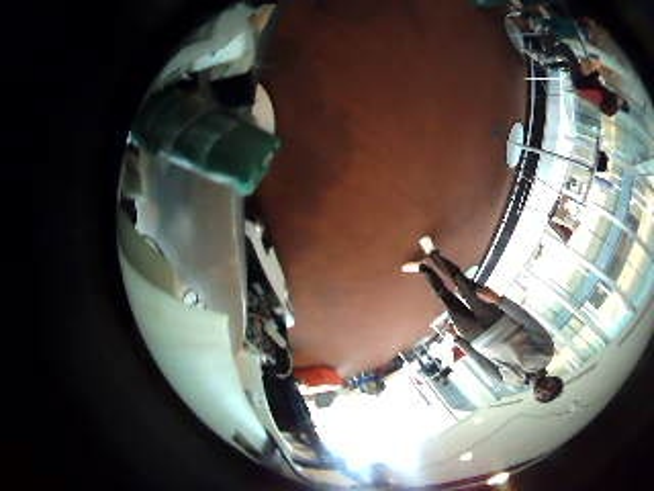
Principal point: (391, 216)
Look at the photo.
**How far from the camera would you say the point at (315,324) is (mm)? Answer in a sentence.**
The point at (315,324) lies at roughly 1250 mm from the camera.

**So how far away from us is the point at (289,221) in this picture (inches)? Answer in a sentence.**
The depth of the point at (289,221) is 31.0 in.

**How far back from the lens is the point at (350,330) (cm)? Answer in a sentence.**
The estimated depth of the point at (350,330) from the camera is 157.3 cm.

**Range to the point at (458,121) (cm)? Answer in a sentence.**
The point at (458,121) appears at a camera distance of 102.2 cm.

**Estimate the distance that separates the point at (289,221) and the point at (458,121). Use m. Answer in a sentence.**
Between the point at (289,221) and the point at (458,121), the distance is 1.379 m.

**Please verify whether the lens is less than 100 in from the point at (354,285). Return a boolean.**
True

